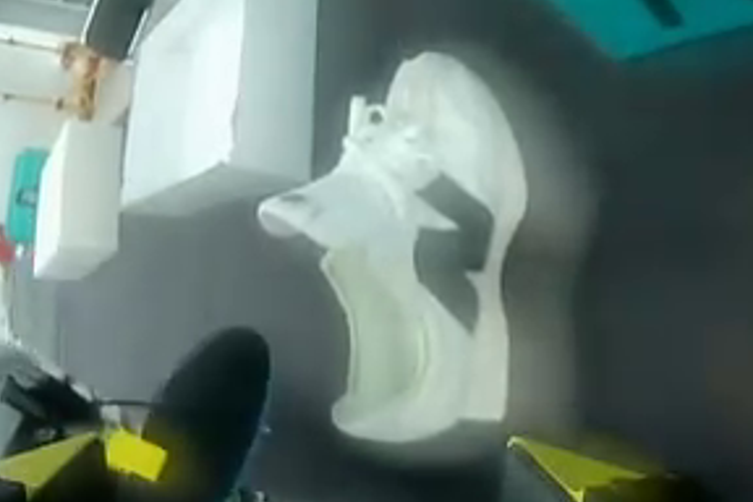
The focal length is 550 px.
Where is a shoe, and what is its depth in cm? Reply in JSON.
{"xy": [414, 220], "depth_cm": 35.3}
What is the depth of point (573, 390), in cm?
33.0
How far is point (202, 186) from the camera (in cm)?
65.1
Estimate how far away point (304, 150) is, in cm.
59.3
